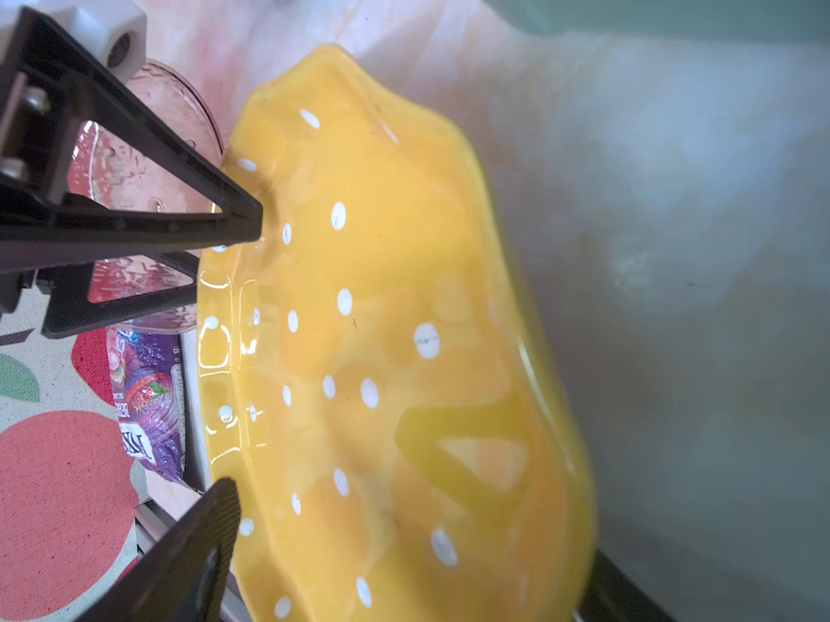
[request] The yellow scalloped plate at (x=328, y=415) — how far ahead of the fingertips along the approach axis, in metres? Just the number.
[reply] 0.041
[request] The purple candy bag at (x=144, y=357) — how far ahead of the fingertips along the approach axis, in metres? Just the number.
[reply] 0.150
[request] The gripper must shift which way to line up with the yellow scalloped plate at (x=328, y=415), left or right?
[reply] left
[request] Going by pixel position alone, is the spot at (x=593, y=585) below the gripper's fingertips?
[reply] yes
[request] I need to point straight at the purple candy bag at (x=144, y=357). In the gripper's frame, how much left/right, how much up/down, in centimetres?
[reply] left by 16.3, down by 6.5
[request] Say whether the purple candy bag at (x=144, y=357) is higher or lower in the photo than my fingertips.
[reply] higher
